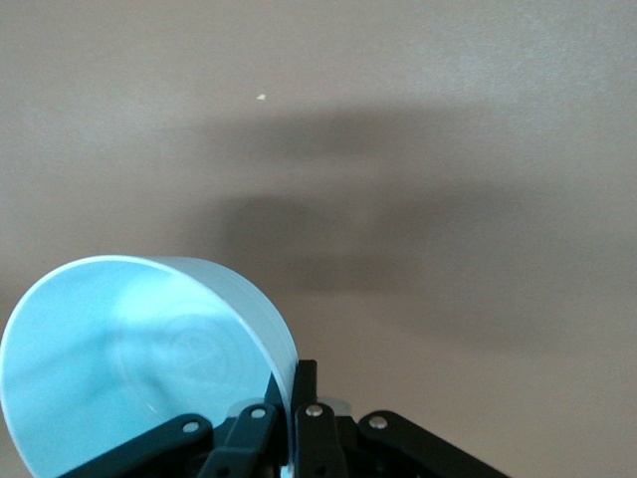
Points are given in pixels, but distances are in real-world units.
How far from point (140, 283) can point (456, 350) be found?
21.9 centimetres

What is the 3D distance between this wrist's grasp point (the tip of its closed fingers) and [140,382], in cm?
7.9

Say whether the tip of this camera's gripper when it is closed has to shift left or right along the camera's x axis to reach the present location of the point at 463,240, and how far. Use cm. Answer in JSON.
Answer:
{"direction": "right", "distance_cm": 10.5}

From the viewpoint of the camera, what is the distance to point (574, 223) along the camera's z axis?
0.235 m

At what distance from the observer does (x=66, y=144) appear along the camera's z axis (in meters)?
0.315

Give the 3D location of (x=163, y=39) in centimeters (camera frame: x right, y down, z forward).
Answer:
(-11.0, -14.1, 26.7)

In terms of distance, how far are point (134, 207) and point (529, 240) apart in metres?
0.296

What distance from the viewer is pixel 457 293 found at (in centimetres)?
26.7

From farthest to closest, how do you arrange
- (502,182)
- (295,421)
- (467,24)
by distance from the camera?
(502,182), (467,24), (295,421)

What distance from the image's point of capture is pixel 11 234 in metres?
0.362

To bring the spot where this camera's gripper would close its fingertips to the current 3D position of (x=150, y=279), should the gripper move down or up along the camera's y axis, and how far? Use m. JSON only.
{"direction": "up", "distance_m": 0.042}

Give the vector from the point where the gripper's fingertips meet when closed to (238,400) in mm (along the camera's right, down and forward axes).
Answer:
(-29, 17, 19)

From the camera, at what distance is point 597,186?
226 mm

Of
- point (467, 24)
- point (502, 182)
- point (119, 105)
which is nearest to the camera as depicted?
point (467, 24)

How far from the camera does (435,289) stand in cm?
27.1

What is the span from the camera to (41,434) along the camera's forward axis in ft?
0.487

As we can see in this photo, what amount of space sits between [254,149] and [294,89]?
5.1cm

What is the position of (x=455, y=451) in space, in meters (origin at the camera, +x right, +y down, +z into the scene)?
(0.034, 0.053, 0.096)

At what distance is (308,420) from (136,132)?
0.266 metres

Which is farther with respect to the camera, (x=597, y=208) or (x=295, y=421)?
(x=597, y=208)

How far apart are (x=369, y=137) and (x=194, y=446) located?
0.668 ft

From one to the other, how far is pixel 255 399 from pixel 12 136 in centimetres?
32.0

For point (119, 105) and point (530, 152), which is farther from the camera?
point (119, 105)

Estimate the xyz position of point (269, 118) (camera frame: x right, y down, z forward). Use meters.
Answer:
(-0.036, -0.084, 0.265)

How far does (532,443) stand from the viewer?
29.0cm

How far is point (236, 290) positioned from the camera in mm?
143
